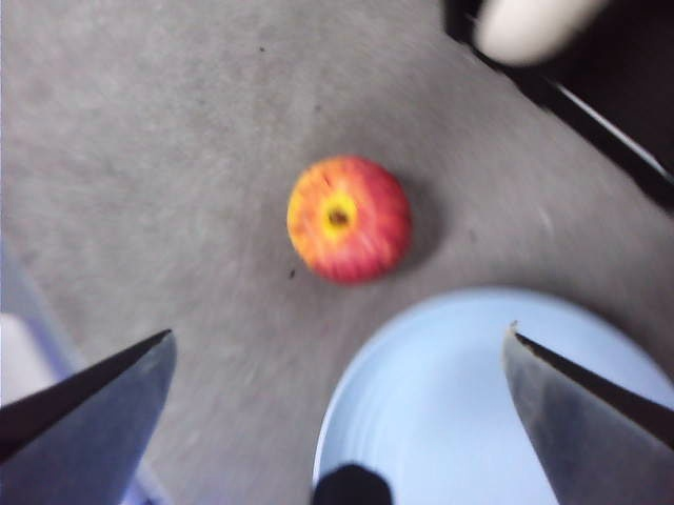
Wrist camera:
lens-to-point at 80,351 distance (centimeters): 33
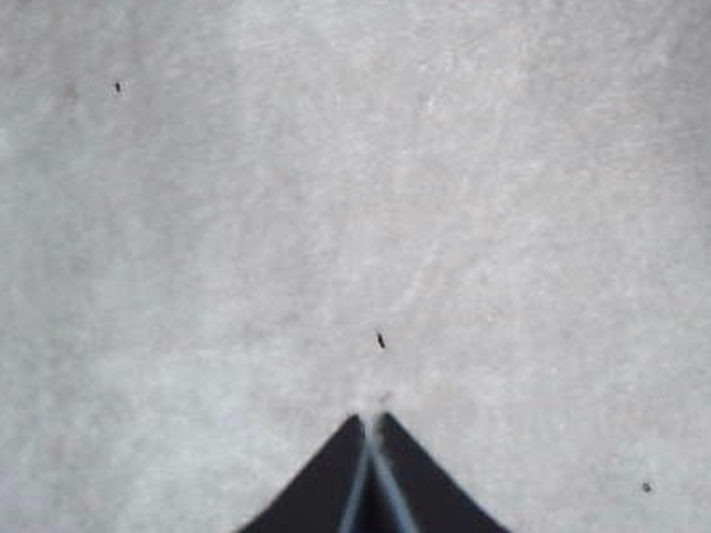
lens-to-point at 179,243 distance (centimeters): 34
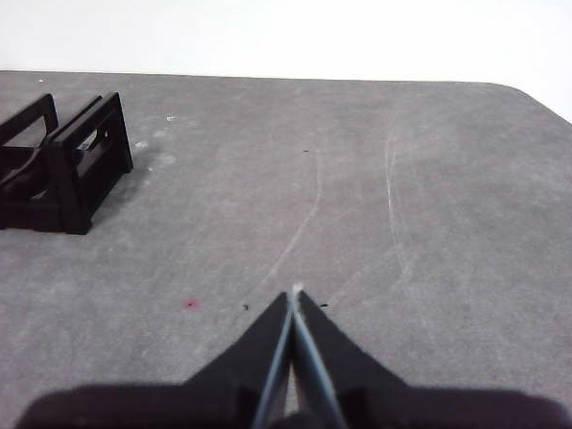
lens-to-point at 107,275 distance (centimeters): 31
